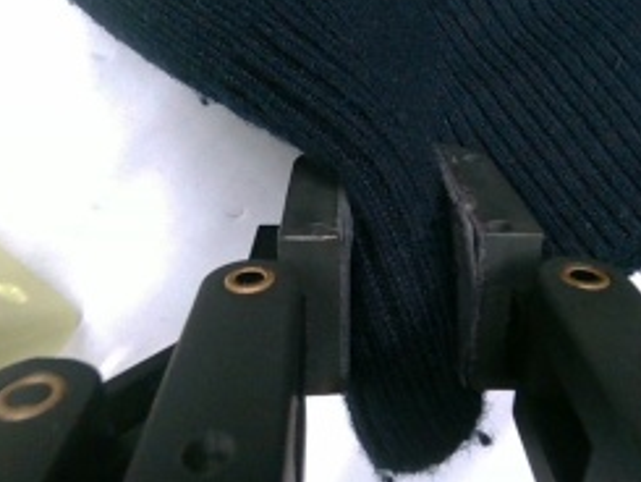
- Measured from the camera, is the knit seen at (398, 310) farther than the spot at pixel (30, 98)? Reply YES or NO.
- NO
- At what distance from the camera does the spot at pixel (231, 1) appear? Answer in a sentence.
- It's about 10.5 centimeters away.
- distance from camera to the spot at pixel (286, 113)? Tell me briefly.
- Close to 10.1 centimeters.
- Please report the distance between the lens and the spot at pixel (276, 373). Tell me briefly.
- Estimated at 6.1 centimeters.
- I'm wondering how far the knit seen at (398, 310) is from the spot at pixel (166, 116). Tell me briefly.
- Around 9.2 centimeters.
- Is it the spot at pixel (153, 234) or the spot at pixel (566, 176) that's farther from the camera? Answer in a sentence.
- The spot at pixel (153, 234) is more distant.
